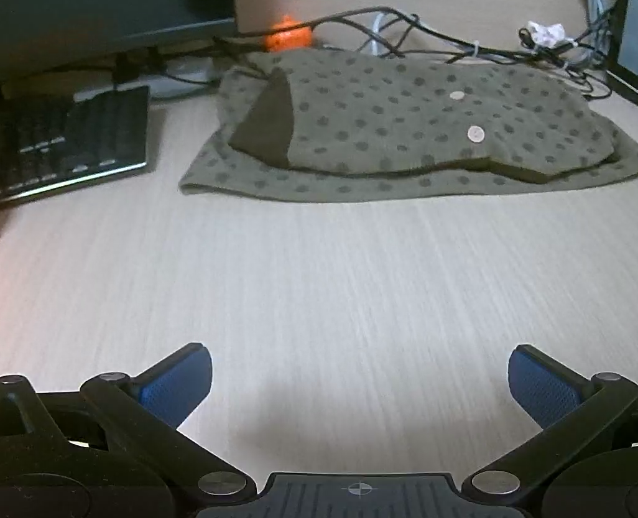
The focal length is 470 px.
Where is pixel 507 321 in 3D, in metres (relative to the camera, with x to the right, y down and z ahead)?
(0.104, 0.036, 0.244)

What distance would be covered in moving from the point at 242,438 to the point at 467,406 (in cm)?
10.7

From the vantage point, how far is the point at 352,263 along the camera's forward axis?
288 mm

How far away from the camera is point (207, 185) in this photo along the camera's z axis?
0.365 meters

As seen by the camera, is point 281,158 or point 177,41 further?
point 177,41

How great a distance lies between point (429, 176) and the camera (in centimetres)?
34.1

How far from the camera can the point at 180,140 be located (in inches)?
17.08

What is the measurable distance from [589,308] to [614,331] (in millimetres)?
22

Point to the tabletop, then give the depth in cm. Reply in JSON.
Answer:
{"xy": [357, 273], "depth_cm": 28.1}

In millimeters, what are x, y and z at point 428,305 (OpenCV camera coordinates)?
(62, 26, 258)

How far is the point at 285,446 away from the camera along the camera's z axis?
7.83 inches

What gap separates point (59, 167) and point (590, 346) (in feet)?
1.412

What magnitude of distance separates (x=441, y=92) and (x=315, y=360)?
283 millimetres

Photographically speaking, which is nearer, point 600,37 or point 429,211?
point 429,211

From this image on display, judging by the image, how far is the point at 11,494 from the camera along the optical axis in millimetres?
50

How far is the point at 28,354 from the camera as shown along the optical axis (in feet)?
0.792

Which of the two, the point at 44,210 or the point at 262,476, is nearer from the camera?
the point at 262,476

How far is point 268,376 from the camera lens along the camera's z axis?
229mm
